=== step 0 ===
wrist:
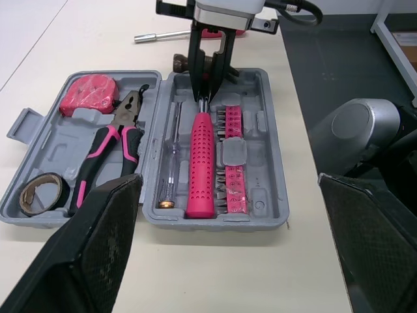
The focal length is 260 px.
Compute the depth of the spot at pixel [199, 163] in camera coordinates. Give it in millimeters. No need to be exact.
238
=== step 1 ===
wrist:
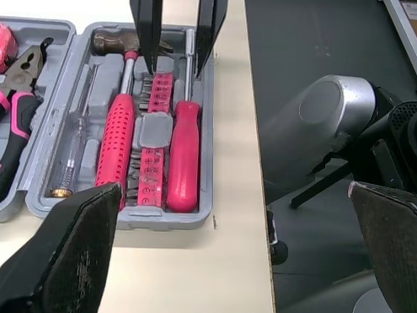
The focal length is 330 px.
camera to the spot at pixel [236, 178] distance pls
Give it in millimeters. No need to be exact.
251
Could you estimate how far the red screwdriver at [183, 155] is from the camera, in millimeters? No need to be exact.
234
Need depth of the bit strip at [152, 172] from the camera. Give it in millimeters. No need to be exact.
230
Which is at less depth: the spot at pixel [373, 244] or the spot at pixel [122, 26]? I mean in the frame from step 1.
spot at pixel [373, 244]
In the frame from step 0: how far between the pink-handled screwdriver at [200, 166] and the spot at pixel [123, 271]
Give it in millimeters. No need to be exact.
158
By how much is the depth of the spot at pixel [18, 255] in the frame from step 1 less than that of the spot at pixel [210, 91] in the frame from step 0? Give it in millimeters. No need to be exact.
207
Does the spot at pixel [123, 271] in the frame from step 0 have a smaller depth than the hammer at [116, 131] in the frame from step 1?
Yes.
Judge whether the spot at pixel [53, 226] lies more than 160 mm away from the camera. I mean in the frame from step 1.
No.
